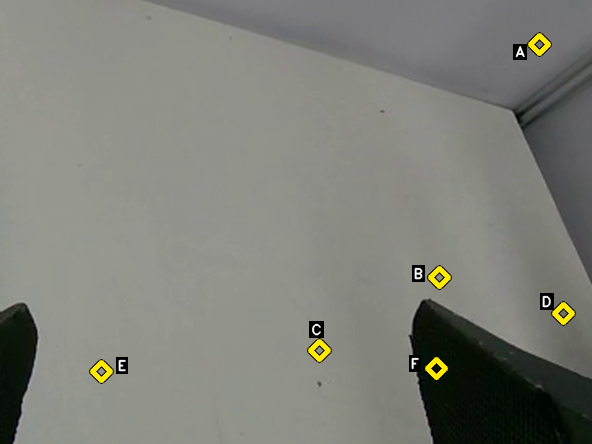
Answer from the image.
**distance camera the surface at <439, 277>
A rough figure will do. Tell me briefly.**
Close to 739 mm.

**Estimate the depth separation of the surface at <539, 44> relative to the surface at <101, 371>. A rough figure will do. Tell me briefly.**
About 501 mm.

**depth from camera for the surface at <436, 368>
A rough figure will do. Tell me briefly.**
About 137 mm from the camera.

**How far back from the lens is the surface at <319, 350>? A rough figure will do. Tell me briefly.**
Around 587 mm.

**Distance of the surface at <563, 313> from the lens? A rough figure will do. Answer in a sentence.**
Its depth is about 847 mm.

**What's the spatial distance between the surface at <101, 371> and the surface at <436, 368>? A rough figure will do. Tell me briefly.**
374 mm

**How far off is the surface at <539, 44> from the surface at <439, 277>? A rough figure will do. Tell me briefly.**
Somewhere around 429 mm.

